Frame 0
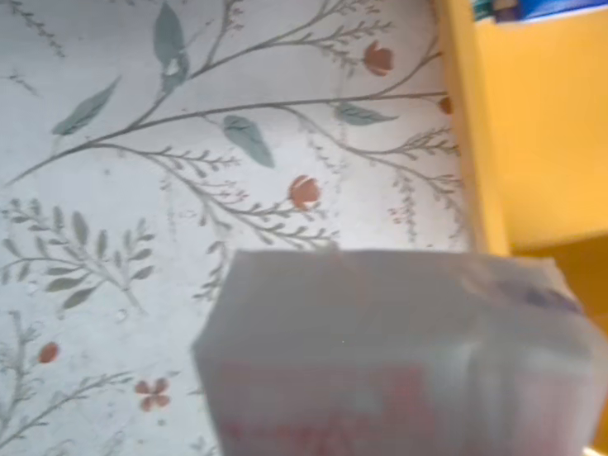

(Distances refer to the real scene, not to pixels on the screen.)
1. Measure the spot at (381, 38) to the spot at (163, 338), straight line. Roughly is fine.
13 centimetres
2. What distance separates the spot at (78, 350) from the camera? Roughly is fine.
22 centimetres
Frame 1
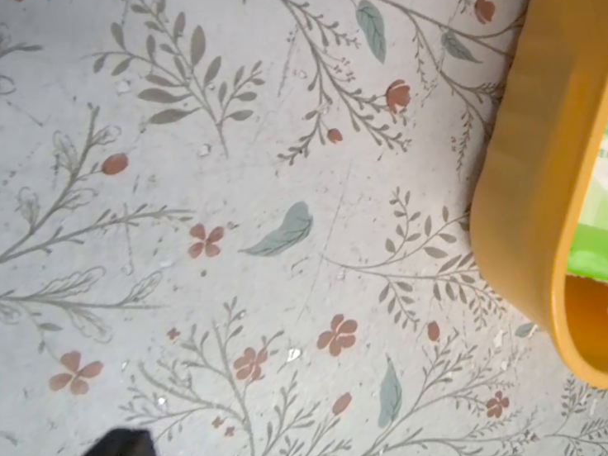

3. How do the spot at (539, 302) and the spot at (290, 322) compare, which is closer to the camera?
the spot at (539, 302)
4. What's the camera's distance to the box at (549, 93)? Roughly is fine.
19 centimetres
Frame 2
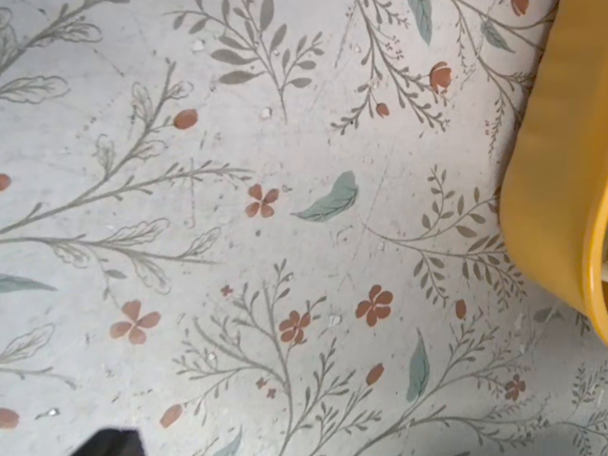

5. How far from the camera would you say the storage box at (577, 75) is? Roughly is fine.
21 centimetres
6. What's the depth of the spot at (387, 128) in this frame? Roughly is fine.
22 centimetres
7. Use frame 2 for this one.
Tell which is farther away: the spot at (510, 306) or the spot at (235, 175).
the spot at (510, 306)
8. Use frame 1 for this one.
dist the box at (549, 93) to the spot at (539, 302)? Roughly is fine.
7 centimetres
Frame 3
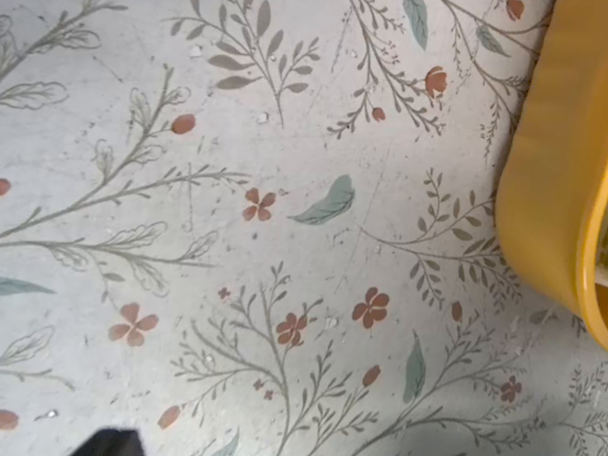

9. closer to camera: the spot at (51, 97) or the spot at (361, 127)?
the spot at (51, 97)
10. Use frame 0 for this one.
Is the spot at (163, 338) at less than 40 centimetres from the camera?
yep
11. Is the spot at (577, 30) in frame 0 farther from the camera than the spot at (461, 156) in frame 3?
nope
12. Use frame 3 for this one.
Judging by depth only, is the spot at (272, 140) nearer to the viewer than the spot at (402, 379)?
yep
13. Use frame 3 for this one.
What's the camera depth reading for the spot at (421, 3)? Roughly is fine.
21 centimetres
